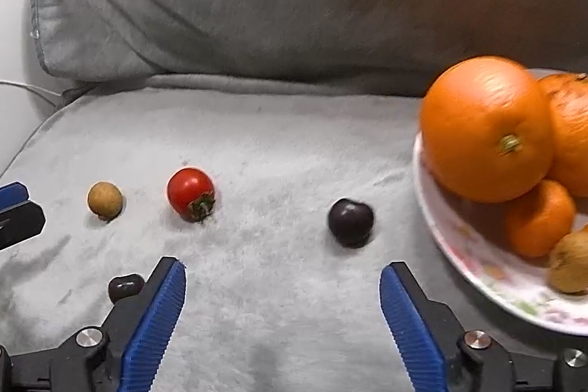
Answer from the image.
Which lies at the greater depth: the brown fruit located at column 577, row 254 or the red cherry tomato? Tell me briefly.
The red cherry tomato is the more distant one.
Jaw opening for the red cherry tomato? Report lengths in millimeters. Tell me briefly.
roughly 34 mm
